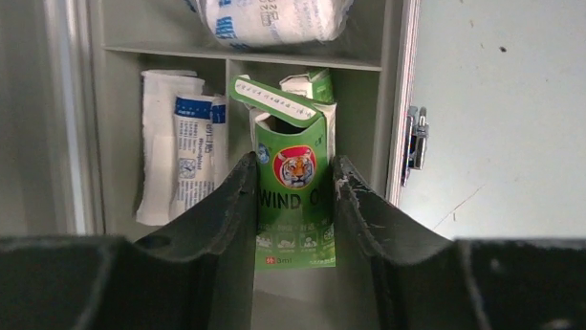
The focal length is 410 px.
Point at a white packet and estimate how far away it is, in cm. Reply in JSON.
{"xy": [192, 105], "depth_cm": 20.2}
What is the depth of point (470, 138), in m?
0.265
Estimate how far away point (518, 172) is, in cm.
26.2
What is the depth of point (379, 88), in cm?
16.3
